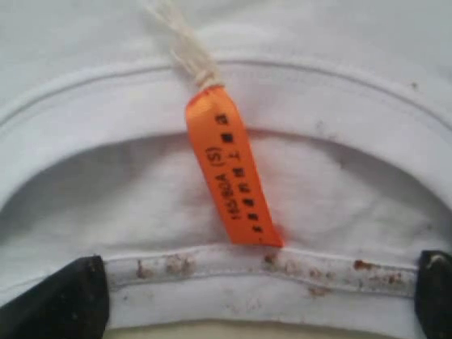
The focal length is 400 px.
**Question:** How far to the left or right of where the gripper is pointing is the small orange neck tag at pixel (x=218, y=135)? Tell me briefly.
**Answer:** Something like 12 mm left.

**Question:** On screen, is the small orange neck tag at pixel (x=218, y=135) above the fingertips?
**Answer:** Yes.

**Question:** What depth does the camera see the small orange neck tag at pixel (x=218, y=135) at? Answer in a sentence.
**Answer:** It's about 102 mm away.

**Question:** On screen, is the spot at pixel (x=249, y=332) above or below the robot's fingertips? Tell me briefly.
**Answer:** In the picture, the spot at pixel (x=249, y=332) is below the robot's fingertips.

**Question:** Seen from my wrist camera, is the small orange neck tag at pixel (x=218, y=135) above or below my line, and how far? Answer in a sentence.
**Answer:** Go 46 mm up.

